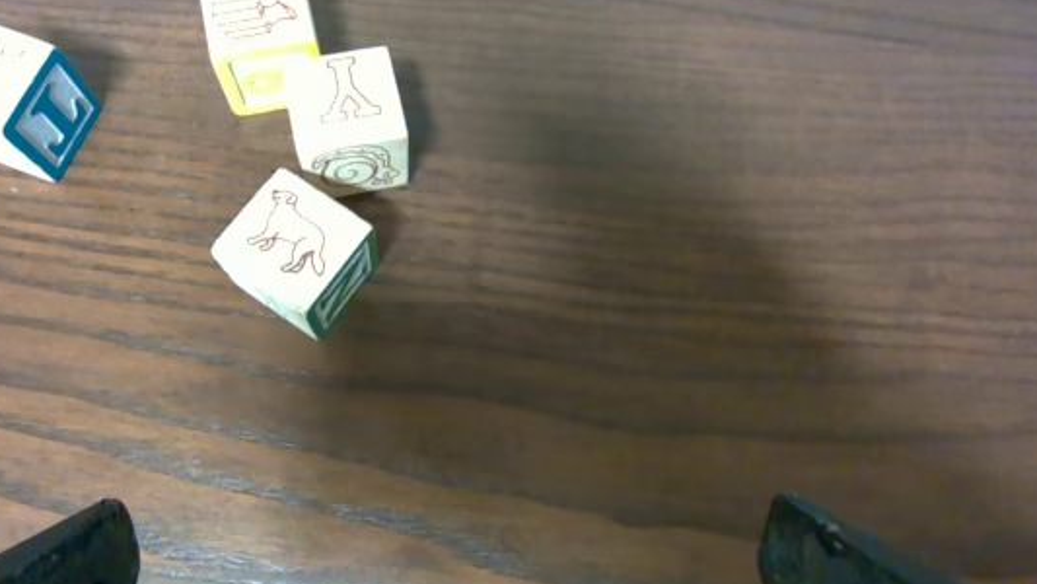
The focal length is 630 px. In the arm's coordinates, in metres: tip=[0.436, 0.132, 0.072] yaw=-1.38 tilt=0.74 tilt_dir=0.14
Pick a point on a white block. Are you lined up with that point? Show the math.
White block: pixel (349, 121)
Where the gripper would land if it went straight down: (422, 541)
Offset right in the image ~ -0.022 m
Offset up in the image ~ 0.105 m
Image right, in the arm's axes = (cos(yaw), sin(yaw)) = (cos(-1.38), sin(-1.38)) = (0.190, -0.982)
Image up, in the arm's axes = (-sin(yaw), cos(yaw)) = (0.982, 0.190)
Move = offset right * image right + offset up * image up = -0.022 * (0.190, -0.982) + 0.105 * (0.982, 0.190) = (0.099, 0.042) m
New position = tip + move = (0.436, 0.132) + (0.099, 0.042) = (0.535, 0.174) m
Length of the move = sqrt(0.099**2 + 0.042**2) = 0.108 m
Lined up (within 0.02 m)? 0.108 >= 0.02, so no
